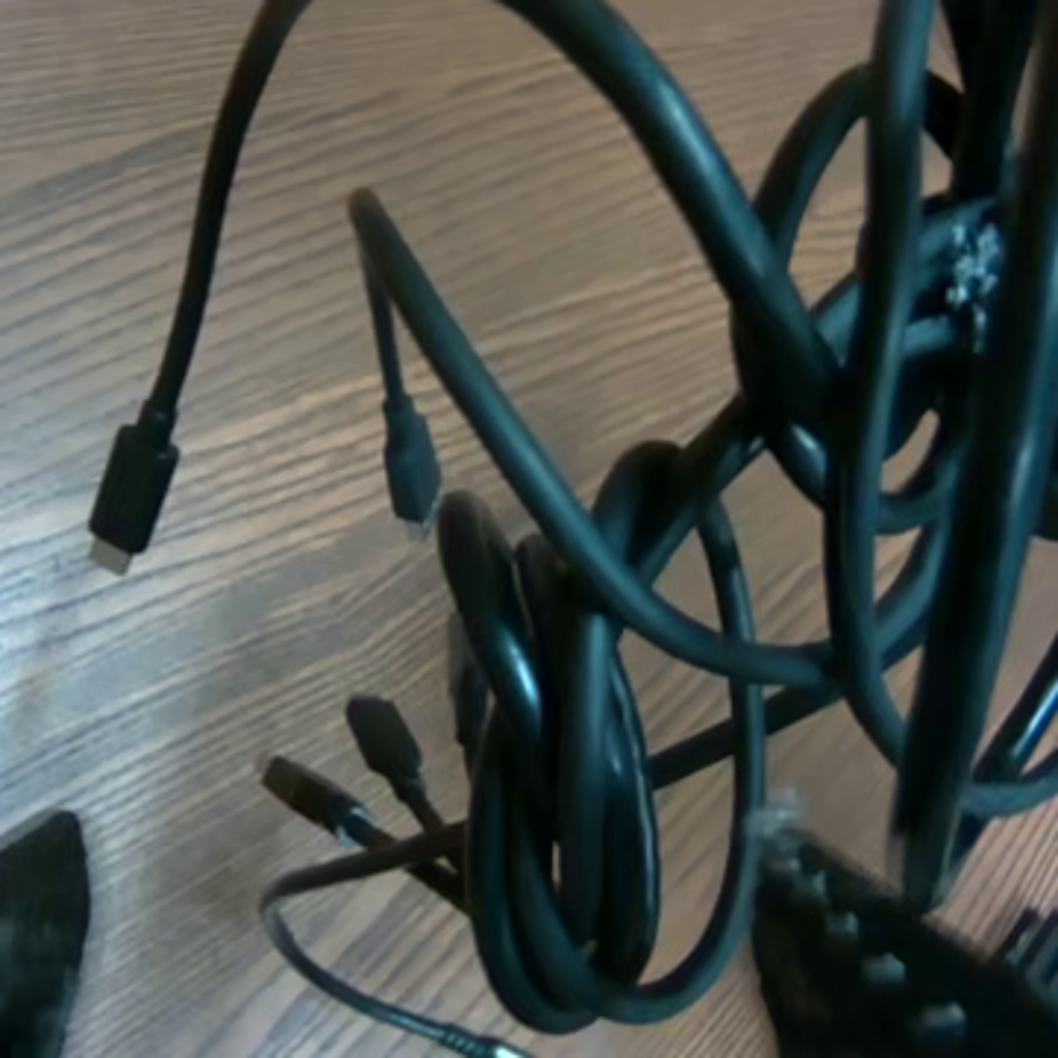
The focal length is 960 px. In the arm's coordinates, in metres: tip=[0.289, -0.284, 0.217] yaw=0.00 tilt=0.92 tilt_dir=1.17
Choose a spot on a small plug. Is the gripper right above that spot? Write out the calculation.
Small plug: pixel (145, 456)
Where the gripper would land: (428, 867)
Error right in the picture ≈ -0.022 m
Error up in the picture ≈ 0.069 m
Picture right, in the arm's axes = (cos(yaw), sin(yaw)) = (cos(0.00), sin(0.00)) = (1.000, 0.000)
Picture up, in the arm's axes = (-sin(yaw), cos(yaw)) = (0.000, 1.000)
Move = error right * picture right + error up * picture up = -0.022 * (1.000, 0.000) + 0.069 * (0.000, 1.000) = (-0.022, 0.069) m
Goal = tip + move = (0.289, -0.284) + (-0.022, 0.069) = (0.267, -0.215) m
Length of the move = sqrt((-0.022)^2 + 0.069^2) = 0.072 m
Lined up (within 0.02 m)? 0.072 >= 0.02, so no
